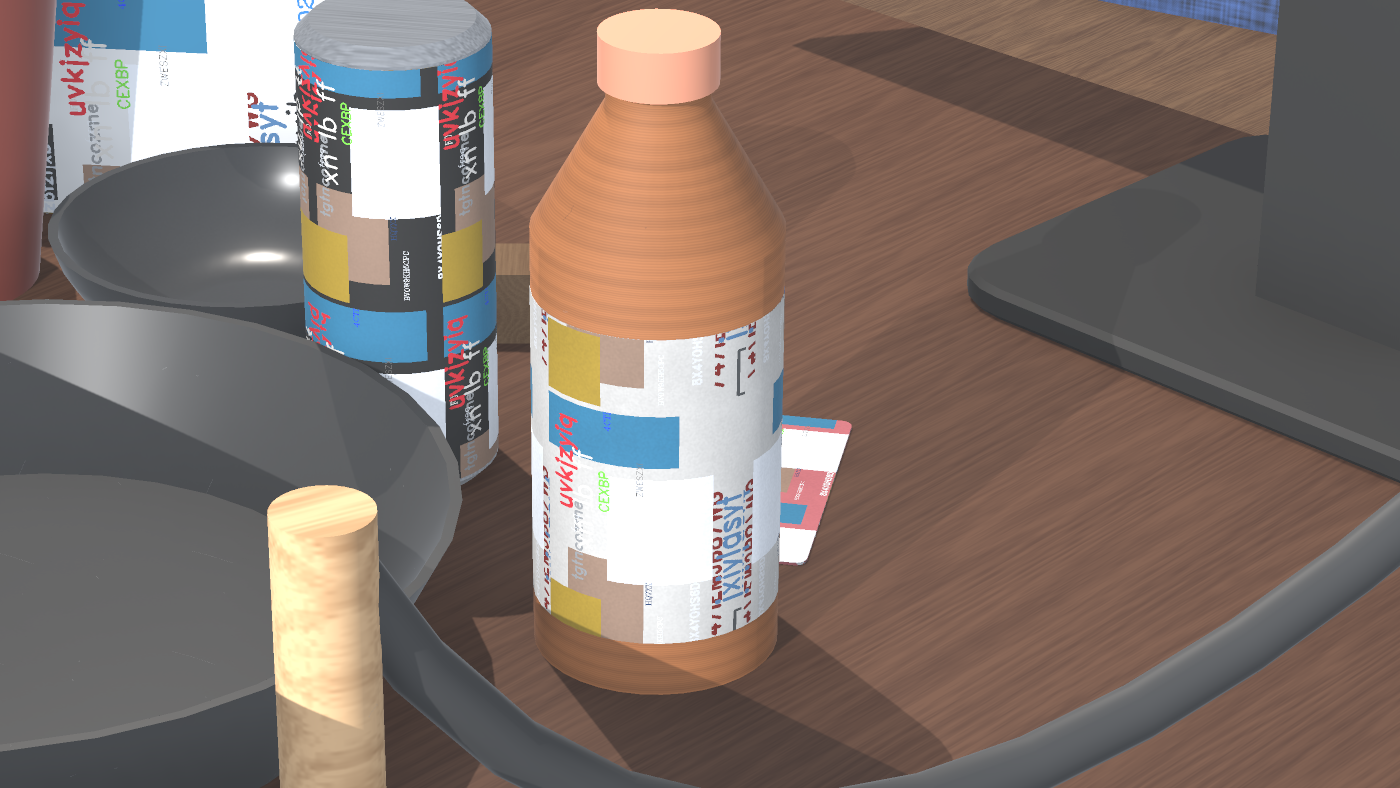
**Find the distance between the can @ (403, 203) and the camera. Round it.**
About 101cm from the camera.

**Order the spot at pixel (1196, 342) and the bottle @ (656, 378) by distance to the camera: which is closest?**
I'd say the bottle @ (656, 378).

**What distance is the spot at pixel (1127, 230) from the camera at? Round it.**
Close to 120cm.

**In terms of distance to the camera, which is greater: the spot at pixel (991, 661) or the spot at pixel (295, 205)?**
Farther: the spot at pixel (295, 205)

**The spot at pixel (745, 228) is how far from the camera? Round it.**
That's 92cm.

